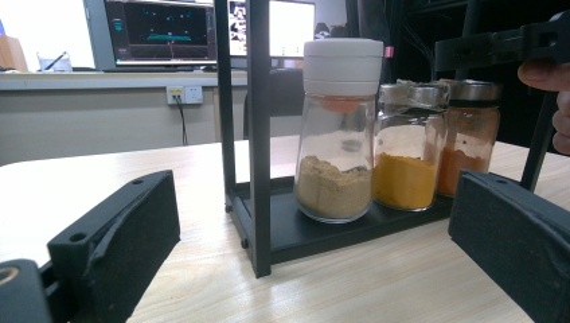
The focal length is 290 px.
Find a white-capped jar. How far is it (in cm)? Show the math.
Pixel: (343, 59)
Opposite edges: (330, 222), (344, 40)
Size in the image = √((344 - 330)² + (222 - 40)²) = 183 px
True size ≈ 15.7 cm
Distance from the camera = focal length × true size / size in the image = 290 × 15.7 / 183 = 24.9 cm
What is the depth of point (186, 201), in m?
0.36
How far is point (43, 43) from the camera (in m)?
2.88
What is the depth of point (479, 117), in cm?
30.8
